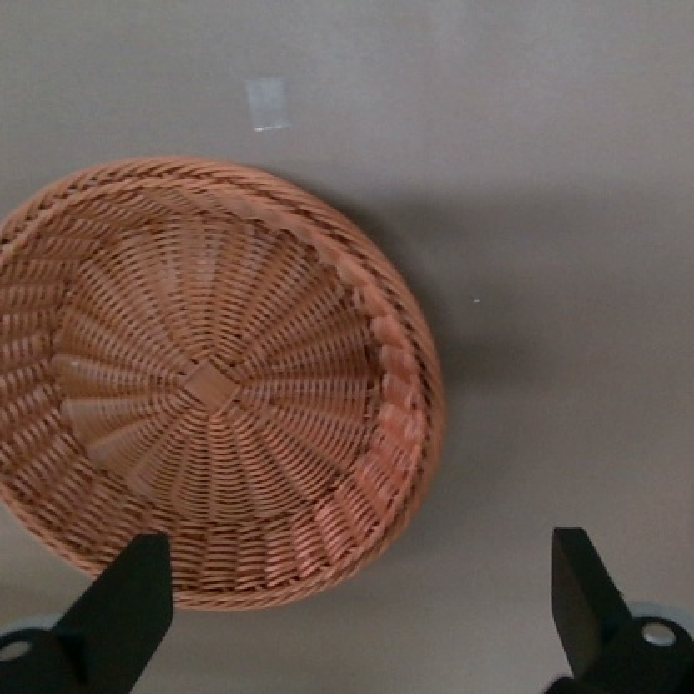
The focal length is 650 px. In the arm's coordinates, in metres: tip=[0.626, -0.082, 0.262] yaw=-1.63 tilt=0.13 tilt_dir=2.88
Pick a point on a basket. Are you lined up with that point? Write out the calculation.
Basket: at (201, 392)
Where the gripper would land: (390, 290)
Gap right in the picture ≈ -0.127 m
Gap up in the picture ≈ -0.081 m
Picture right, in the arm's axes = (cos(yaw), sin(yaw)) = (cos(-1.63), sin(-1.63)) = (-0.059, -0.998)
Picture up, in the arm's axes = (-sin(yaw), cos(yaw)) = (0.998, -0.059)
Move = gap right · picture right + gap up · picture up = -0.127 · (-0.059, -0.998) + (-0.081) · (0.998, -0.059) = (-0.073, 0.132) m
Target = tip + move = (0.626, -0.082) + (-0.073, 0.132) = (0.553, 0.050) m
Length of the move = √((-0.073)² + 0.132²) = 0.151 m
Lined up (within 0.02 m)? 0.151 ≥ 0.02, so no
